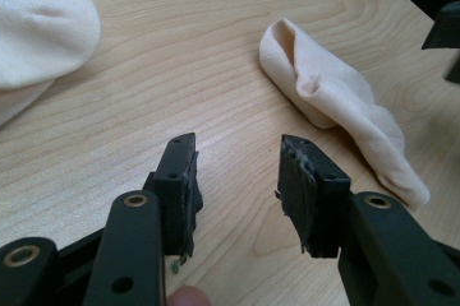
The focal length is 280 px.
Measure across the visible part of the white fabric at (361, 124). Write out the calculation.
True size ≈ 13.9 cm
Edge pixels: (267, 30), (427, 190)
Apparent size = √((427 − 267)² + (190 − 30)²) = 226 px
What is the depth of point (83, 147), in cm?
11.2
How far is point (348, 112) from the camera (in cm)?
15.3
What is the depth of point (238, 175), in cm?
13.3
